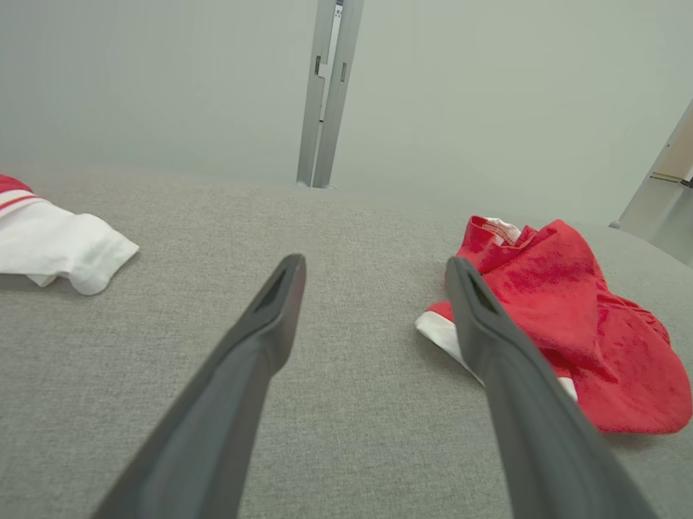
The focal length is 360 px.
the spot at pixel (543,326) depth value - 22.2 centimeters
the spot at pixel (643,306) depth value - 36.8 centimeters
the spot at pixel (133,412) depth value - 18.8 centimeters
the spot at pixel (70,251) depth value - 23.0 centimeters
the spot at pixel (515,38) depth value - 70.9 centimeters
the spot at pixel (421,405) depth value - 22.0 centimeters
